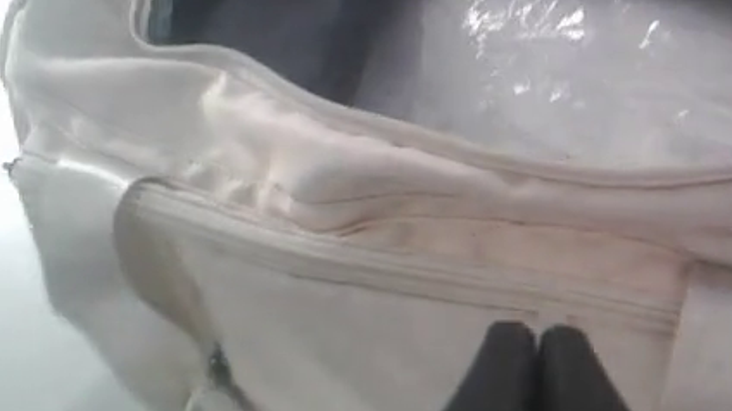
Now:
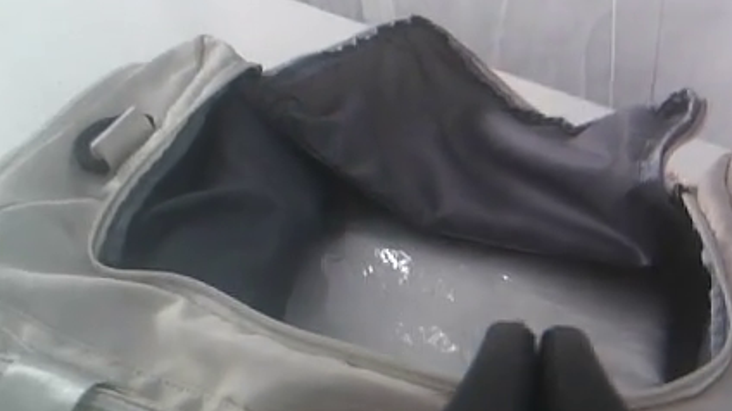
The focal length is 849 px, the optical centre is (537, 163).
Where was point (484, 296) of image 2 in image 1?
[599, 33]
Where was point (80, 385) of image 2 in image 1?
[125, 182]
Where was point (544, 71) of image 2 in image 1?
out of view
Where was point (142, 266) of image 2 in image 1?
[189, 40]
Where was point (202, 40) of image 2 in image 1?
out of view
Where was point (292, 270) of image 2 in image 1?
[365, 25]
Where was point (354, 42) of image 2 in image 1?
out of view
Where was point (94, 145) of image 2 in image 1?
out of view
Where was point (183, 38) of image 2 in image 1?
out of view
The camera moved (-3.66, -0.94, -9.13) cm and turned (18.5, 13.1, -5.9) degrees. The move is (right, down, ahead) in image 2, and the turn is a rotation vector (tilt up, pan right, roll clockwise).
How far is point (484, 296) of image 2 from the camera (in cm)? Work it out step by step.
In image 1: (599, 33)
Lens distortion: small
With the camera's turn undone = (599, 33) rotated by (-18.5, -13.1, 5.9) degrees = (401, 307)
Shift in x = 401 - 484 = -83 px
Pixels from centre = 401 - 537 = -136 px
Depth = (focal length * move right - pixels from centre * move ahead) / shift = (849 * (-3.66) - (-136) * (-9.13)) / (-83) = (-3107.34 - 1241.68) / (-83) = -4349.02 / (-83) = 52.4 cm
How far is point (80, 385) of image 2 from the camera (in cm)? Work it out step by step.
In image 1: (125, 182)
Lens distortion: small
With the camera's turn undone = (125, 182) rotated by (-18.5, -13.1, 5.9) degrees = (-202, 431)
Shift in x = -202 - 80 = -282 px
Pixels from centre = -202 - 537 = -739 px
Depth = (focal length * move right - pixels from centre * move ahead) / shift = (849 * (-3.66) - (-739) * (-9.13)) / (-282) = (-3107.34 - 6747.07) / (-282) = -9854.41 / (-282) = 34.9 cm
